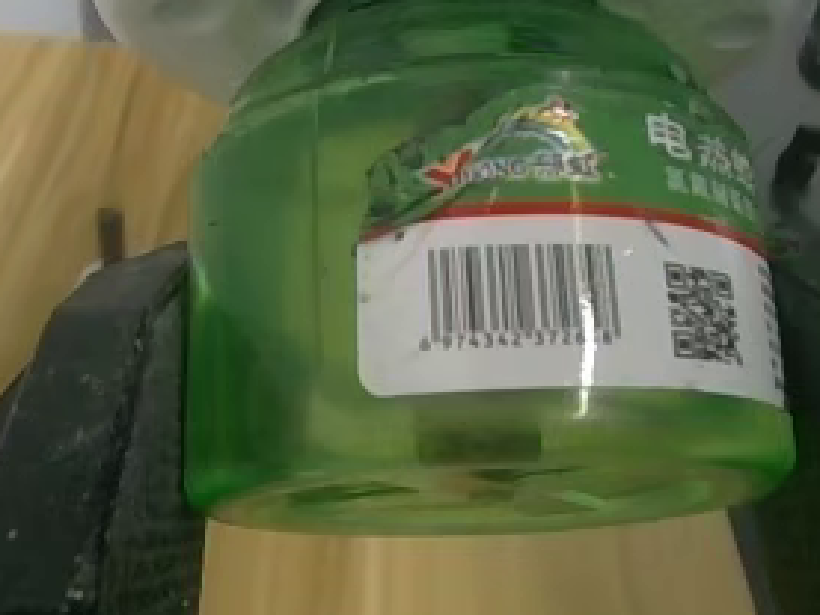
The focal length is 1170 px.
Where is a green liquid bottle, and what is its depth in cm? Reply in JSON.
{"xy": [485, 286], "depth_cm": 6.8}
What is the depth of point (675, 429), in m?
0.067
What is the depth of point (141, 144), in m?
0.447
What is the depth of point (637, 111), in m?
0.074
